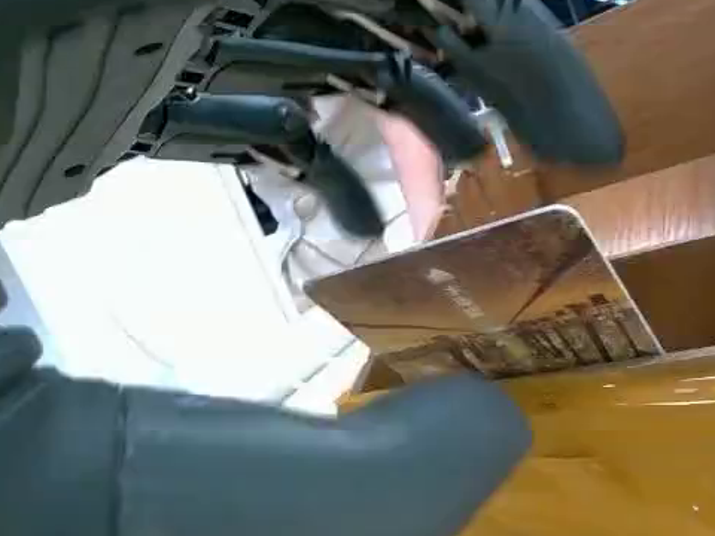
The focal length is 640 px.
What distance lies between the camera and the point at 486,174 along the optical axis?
0.714ft

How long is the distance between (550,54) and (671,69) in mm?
107

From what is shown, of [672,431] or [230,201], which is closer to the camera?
[672,431]

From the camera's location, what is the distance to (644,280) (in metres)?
0.121

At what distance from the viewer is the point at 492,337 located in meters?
0.112

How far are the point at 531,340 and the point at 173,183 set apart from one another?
466 millimetres

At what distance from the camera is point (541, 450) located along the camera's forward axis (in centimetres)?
11.4

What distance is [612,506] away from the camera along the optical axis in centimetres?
10.9

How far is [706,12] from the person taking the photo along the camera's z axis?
19.5 cm

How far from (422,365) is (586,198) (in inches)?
5.45

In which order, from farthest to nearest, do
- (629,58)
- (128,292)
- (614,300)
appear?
(128,292), (629,58), (614,300)

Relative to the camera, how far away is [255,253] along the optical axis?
577 mm

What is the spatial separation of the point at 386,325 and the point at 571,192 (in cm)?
15.0

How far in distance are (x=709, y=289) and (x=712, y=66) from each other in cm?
12.1

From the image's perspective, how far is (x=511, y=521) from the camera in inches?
4.87

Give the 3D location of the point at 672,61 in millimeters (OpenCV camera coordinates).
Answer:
(107, -71, 205)

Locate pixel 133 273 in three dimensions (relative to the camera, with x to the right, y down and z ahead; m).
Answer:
(-0.159, 0.004, 0.492)

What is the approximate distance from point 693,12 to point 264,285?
43.5 cm

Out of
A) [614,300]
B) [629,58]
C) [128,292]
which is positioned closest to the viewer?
[614,300]

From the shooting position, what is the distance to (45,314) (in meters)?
0.443

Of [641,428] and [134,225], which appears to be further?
[134,225]

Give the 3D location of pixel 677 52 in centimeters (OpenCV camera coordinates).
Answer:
(10.8, -7.3, 20.4)

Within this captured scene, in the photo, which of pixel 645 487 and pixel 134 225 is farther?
pixel 134 225
